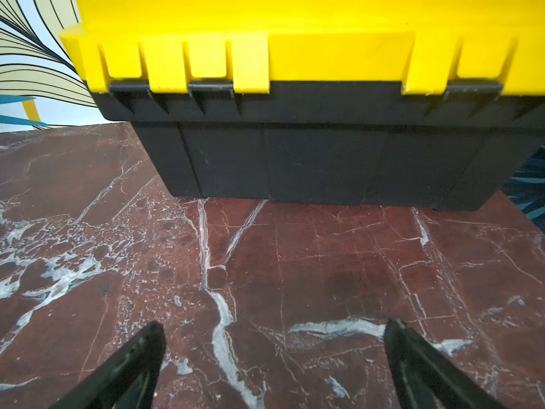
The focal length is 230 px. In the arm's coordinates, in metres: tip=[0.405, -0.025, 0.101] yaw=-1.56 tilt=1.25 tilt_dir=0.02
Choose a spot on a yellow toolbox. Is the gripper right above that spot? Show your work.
Yellow toolbox: at (306, 52)
Spot straight below the gripper: (279, 377)
Error right in the picture: about 0.019 m
Error up in the picture: about 0.120 m
Picture right, in the arm's axes = (cos(yaw), sin(yaw)) = (cos(-1.56), sin(-1.56)) = (0.011, -1.000)
Picture up, in the arm's axes = (-sin(yaw), cos(yaw)) = (1.000, 0.011)
Move = error right * picture right + error up * picture up = 0.019 * (0.011, -1.000) + 0.120 * (1.000, 0.011) = (0.120, -0.018) m
Target = tip + move = (0.405, -0.025) + (0.120, -0.018) = (0.525, -0.043) m
Distance to move = sqrt(0.120^2 + (-0.018)^2) = 0.121 m
Lined up (within 0.02 m)? 0.121 >= 0.02, so no
